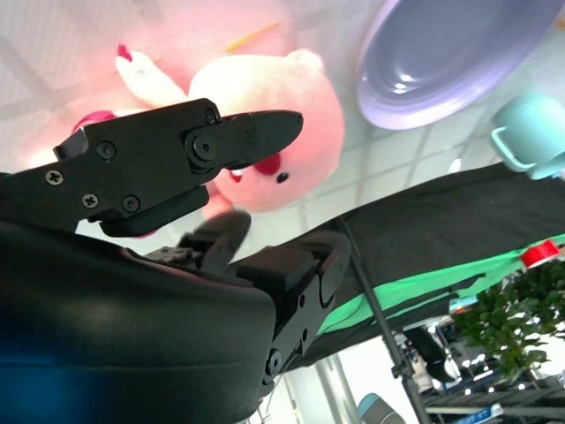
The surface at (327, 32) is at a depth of 27.2cm.
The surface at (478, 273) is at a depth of 101.2cm.
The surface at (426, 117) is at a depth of 37.0cm.
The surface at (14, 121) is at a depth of 23.7cm.
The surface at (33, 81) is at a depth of 22.0cm.
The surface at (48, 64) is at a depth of 21.4cm.
